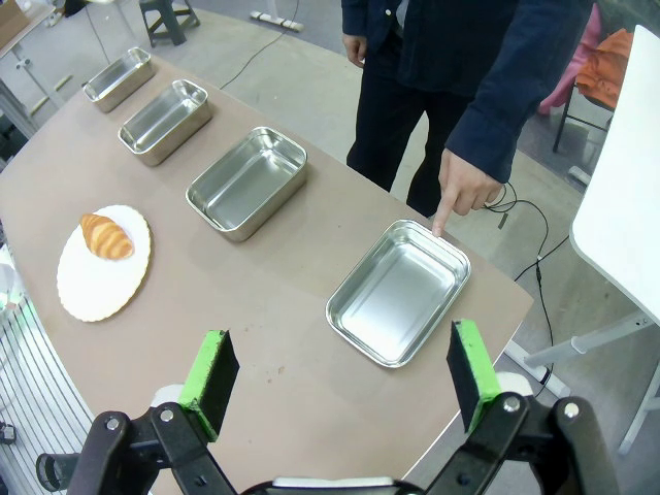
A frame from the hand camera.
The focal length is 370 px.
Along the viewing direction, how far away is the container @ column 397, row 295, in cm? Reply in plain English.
Close to 52.1 cm.

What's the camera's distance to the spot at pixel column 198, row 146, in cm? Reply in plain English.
Somewhere near 67.3 cm.

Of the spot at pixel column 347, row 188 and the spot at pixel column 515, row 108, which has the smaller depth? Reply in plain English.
The spot at pixel column 515, row 108, by the look of it.

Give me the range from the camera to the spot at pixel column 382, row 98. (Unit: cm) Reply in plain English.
It's about 94.6 cm away.

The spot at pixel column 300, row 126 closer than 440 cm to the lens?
yep

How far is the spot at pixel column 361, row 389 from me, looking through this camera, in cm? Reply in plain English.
It's 47.2 cm away.

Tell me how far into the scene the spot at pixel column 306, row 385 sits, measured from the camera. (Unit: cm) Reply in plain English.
Looks like 48.0 cm.

